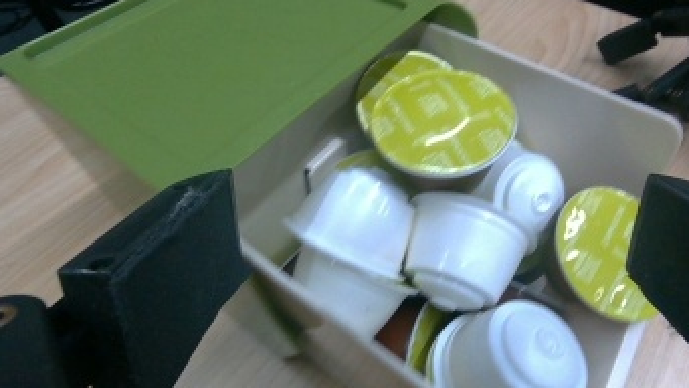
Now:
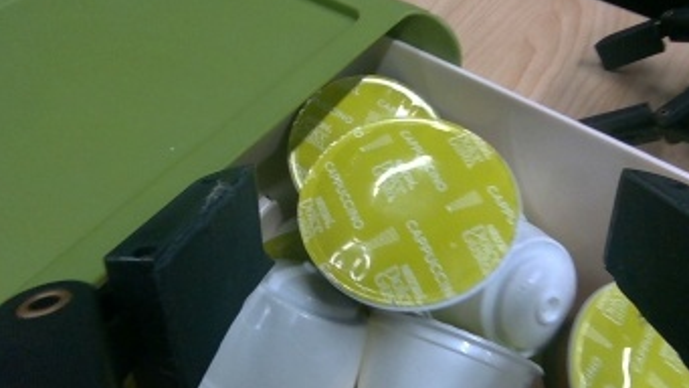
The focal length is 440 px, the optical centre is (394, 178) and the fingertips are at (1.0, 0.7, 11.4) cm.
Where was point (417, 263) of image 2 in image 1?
[449, 150]
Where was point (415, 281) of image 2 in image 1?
[448, 159]
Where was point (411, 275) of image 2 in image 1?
[445, 156]
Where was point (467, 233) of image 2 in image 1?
[481, 133]
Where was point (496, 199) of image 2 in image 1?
[501, 114]
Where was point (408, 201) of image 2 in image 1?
[442, 116]
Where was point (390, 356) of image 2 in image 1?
[432, 224]
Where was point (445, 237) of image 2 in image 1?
[467, 135]
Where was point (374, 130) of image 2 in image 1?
[419, 78]
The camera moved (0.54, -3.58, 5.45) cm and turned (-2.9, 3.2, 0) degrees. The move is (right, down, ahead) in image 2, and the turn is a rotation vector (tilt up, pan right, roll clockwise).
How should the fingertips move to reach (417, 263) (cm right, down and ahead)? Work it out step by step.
Match in image 1: (449, 150)
Lens distortion: small
Without the rotation = (449, 150) rotated by (2.9, -3.2, 0) degrees = (424, 128)
Parallax in y = 128 - 263 = -135 px
Pixels from centre = 128 - 178 = -50 px
Depth = (focal length × move down - pixels from centre × move ahead) / parallax = (440 × (-3.58) - (-50) × 5.45) / (-135) = (-1575.2 - (-272.5)) / (-135) = -1302.7 / (-135) = 9.6 cm
Right of the camera = (x - centre x) × depth / focal length = (417 - 394) × 9.6 / 440 = 0.5 cm
Down from the camera = (y - centre y) × depth / focal length = (263 - 178) × 9.6 / 440 = 1.9 cm
Offset = (right, down, depth) - fingertips = (0.5, 1.9, 9.6) - (1.0, 0.7, 11.4) = (-0.5, 1.2, -1.8) cm
Would closing now pinch that exact spot? yes
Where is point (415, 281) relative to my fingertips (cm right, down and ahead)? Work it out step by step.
Match in image 1: (448, 159)
Lens distortion: small
Without the rotation = (448, 159) rotated by (2.9, -3.2, 0) degrees = (423, 137)
Parallax in y = 137 - 281 = -144 px
Pixels from centre = 137 - 178 = -41 px
Depth = (focal length × move down - pixels from centre × move ahead) / parallax = (440 × (-3.58) - (-41) × 5.45) / (-144) = (-1575.2 - (-223.45)) / (-144) = -1351.75 / (-144) = 9.4 cm
Right of the camera = (x - centre x) × depth / focal length = (415 - 394) × 9.4 / 440 = 0.4 cm
Down from the camera = (y - centre y) × depth / focal length = (281 - 178) × 9.4 / 440 = 2.2 cm
Offset = (right, down, depth) - fingertips = (0.4, 2.2, 9.4) - (1.0, 0.7, 11.4) = (-0.6, 1.5, -2.0) cm
Would closing now pinch that exact spot? yes
